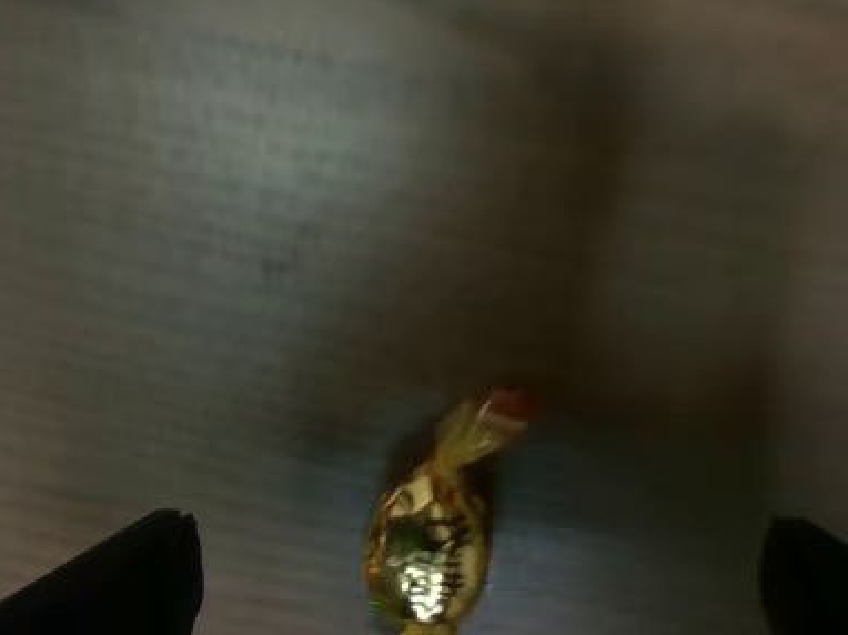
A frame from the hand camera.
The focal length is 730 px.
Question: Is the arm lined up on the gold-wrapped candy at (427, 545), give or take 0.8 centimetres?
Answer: No.

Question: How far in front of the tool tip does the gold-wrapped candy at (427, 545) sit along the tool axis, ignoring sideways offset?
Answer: The approach depth from the fingertips to the gold-wrapped candy at (427, 545) is about 0.009 metres.

